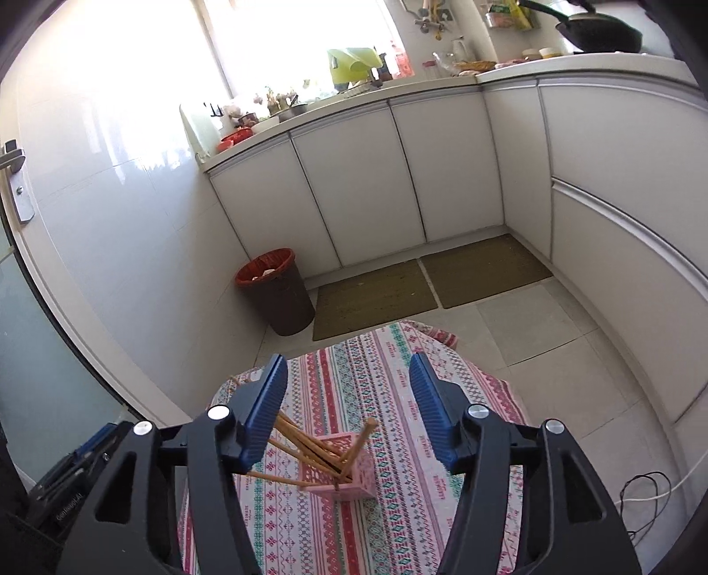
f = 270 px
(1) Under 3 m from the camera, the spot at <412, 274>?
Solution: Yes.
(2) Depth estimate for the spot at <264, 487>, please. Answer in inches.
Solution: I'd say 13.9 in.
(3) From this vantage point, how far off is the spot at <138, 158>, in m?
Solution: Roughly 0.576 m.
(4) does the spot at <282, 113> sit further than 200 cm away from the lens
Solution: No.
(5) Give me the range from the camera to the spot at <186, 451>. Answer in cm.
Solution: The camera is 6.0 cm from the spot at <186, 451>.
